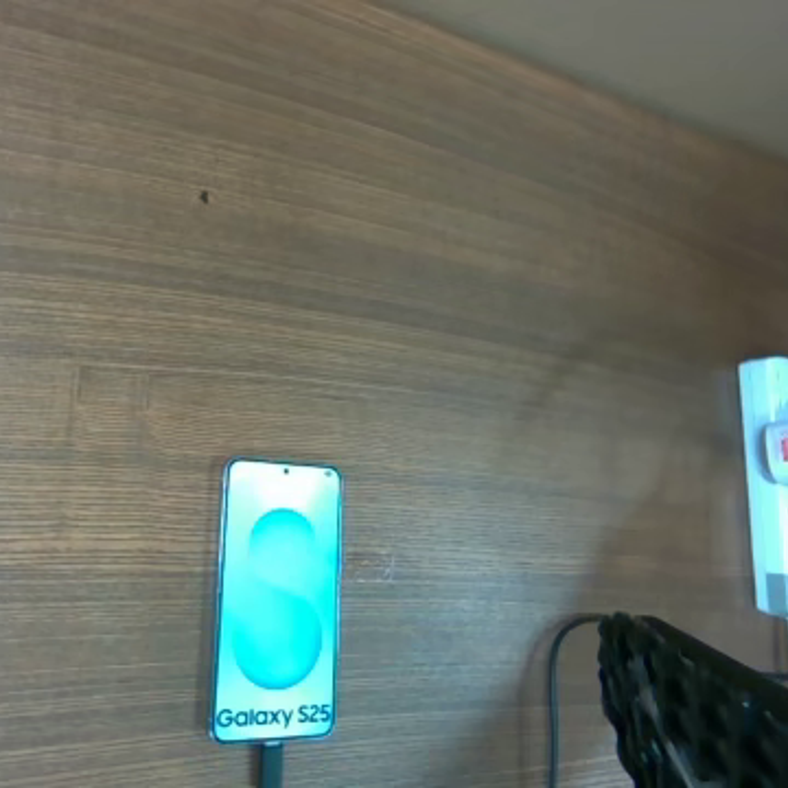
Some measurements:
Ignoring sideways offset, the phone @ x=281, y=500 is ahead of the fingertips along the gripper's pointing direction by 25.3 centimetres.
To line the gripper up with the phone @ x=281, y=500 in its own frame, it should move 0.5 centimetres left and 15.0 centimetres down.
